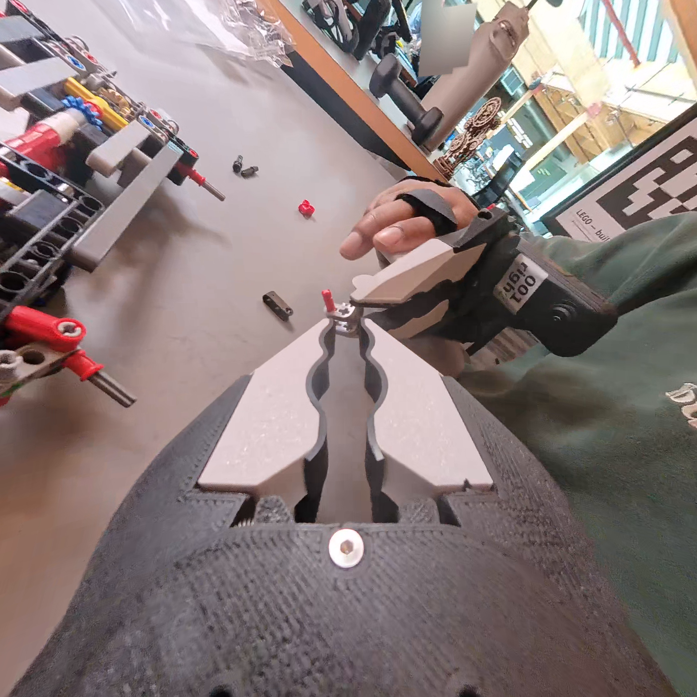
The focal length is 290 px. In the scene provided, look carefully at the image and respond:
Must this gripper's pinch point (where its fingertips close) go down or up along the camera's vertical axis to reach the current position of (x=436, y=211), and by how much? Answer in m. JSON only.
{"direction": "up", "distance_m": 0.067}

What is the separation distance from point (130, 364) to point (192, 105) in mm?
281

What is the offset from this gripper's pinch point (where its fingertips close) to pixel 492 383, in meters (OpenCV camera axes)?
(0.151, 0.052, 0.154)

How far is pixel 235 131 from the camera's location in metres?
0.303

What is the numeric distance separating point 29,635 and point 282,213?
29.0 centimetres

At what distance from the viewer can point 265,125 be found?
0.355 m

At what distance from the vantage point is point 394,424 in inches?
3.09

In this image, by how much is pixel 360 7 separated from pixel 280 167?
2175 mm

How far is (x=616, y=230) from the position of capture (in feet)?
1.895

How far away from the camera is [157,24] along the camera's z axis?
0.932 ft

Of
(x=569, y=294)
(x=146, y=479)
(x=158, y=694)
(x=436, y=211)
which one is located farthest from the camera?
(x=569, y=294)

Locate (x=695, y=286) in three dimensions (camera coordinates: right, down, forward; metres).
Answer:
(0.308, -0.055, 0.260)

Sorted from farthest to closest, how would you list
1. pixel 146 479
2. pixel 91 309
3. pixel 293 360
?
pixel 91 309 → pixel 293 360 → pixel 146 479

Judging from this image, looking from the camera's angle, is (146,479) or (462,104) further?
(462,104)

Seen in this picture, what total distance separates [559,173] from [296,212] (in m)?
6.548

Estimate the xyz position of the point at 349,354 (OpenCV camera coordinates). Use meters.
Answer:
(0.000, 0.005, 0.236)

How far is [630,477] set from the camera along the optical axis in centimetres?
19.3

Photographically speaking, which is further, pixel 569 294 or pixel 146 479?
pixel 569 294

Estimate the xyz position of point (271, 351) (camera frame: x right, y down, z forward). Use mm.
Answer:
(-50, 2, 190)

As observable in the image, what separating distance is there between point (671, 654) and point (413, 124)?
2.415 ft

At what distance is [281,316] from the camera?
208 millimetres

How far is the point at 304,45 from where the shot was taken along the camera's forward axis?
0.481 m

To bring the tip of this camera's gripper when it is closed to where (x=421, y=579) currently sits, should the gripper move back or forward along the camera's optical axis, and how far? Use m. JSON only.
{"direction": "back", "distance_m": 0.106}

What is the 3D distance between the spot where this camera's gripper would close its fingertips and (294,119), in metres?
0.426

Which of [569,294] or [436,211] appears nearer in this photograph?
[436,211]

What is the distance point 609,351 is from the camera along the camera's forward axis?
261 millimetres

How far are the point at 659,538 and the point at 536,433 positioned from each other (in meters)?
0.087
